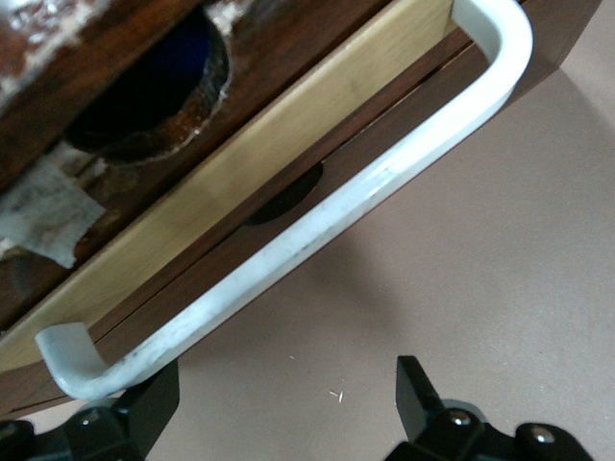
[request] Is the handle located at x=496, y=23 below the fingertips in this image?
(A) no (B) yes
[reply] A
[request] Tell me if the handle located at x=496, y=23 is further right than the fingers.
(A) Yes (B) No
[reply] A
